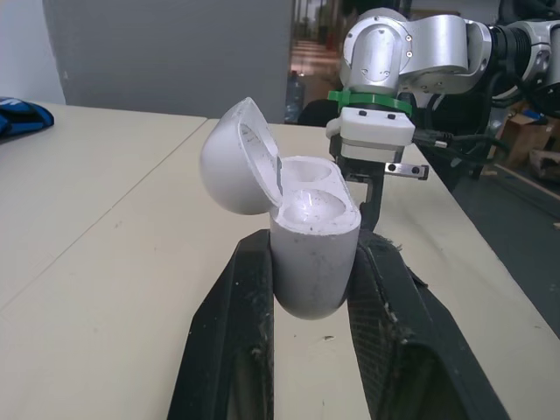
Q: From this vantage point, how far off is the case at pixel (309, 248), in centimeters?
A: 7 cm
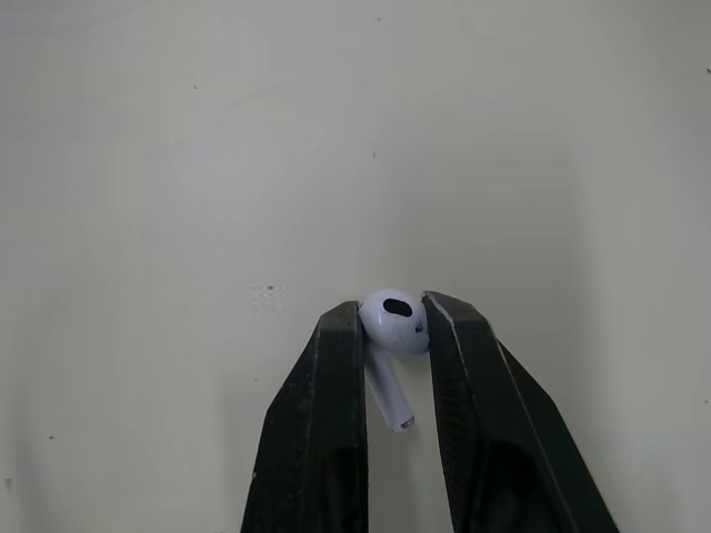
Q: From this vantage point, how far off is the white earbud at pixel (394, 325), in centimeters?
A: 9 cm
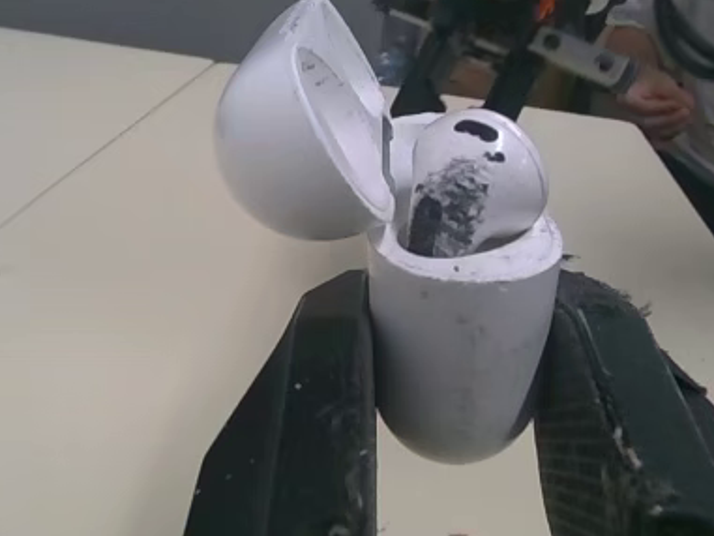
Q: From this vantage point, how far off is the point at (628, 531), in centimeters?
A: 6 cm
